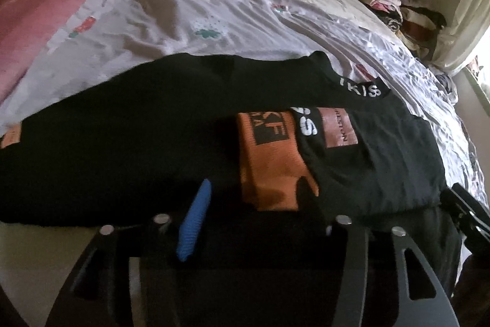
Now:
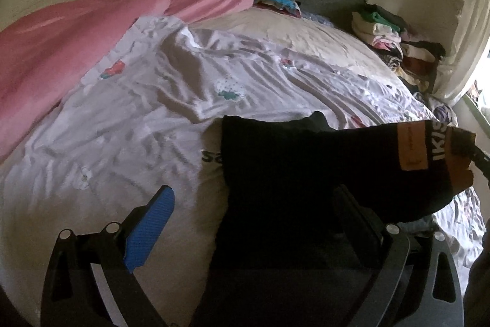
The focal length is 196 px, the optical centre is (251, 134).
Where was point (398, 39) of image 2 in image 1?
[398, 2]
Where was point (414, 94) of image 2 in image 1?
[415, 58]
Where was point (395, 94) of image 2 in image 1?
[398, 52]
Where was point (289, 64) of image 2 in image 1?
[282, 9]
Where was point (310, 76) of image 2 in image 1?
[306, 21]
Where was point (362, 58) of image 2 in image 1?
[360, 14]
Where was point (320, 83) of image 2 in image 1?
[318, 28]
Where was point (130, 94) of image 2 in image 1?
[94, 46]
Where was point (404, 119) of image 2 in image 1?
[410, 77]
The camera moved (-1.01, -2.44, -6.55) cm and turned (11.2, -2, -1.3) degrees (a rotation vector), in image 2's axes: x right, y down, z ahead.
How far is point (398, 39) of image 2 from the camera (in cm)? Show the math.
In image 1: (398, 2)
Lens distortion: too large to triangulate
Depth by eye ≈ 118.2 cm
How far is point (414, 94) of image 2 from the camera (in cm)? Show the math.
In image 1: (415, 58)
Lens distortion: too large to triangulate
Depth by eye ≈ 125.9 cm
